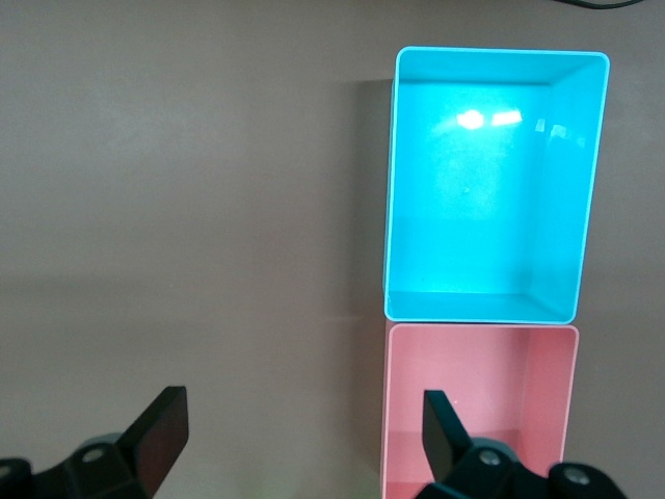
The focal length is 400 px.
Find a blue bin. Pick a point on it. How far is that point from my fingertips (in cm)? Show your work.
Where the fingertips would meet: at (308, 397), depth ≈ 16.4 cm
Blue bin: at (495, 139), depth ≈ 55.9 cm
Ahead = object depth − fingertip depth = 55.9 − 16.4 = 39.5 cm
Right of the fingertips ≈ 23.4 cm
Down from the fingertips ≈ -21.5 cm
Total distance = √(ahead² + right² + down²) = √(39.5² + 23.4² + (-21.5)²) = 50.7 cm
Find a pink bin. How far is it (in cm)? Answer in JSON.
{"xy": [504, 376], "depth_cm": 61.5}
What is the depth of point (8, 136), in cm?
55.8
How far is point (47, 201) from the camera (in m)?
0.573
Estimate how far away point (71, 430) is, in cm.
63.3
